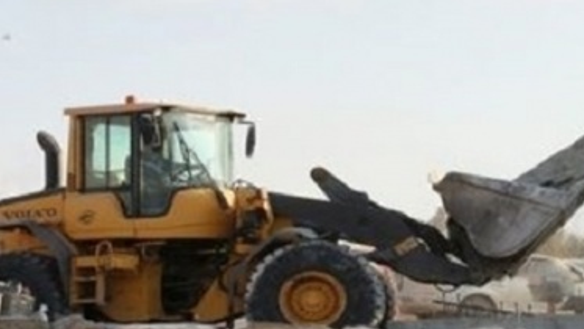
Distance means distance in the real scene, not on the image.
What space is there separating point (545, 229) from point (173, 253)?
10.7 ft

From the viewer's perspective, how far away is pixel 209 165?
521 inches

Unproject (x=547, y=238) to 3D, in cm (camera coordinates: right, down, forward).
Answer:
(220, 64, 1287)

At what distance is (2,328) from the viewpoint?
10.5m

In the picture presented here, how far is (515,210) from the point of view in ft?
41.7

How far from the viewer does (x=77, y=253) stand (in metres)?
13.3

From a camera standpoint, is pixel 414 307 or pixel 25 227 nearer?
pixel 25 227

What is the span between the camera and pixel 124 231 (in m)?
13.0

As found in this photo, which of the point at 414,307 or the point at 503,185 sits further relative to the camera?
the point at 414,307

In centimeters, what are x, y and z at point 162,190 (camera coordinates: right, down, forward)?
(-111, 22, 1306)

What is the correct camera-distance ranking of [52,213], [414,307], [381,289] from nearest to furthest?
[381,289]
[52,213]
[414,307]

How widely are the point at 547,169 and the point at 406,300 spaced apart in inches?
232

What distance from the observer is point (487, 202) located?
12.8 metres

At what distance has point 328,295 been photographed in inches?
452

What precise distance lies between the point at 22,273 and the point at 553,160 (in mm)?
4693

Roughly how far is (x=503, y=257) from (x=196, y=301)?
8.88 feet

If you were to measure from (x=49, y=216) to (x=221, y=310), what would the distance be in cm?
183

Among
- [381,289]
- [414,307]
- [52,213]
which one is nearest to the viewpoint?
[381,289]

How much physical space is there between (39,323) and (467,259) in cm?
395

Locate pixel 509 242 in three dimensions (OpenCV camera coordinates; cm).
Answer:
(185, 66, 1268)

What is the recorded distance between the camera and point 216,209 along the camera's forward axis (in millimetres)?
12944

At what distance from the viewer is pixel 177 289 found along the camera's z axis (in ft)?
43.9
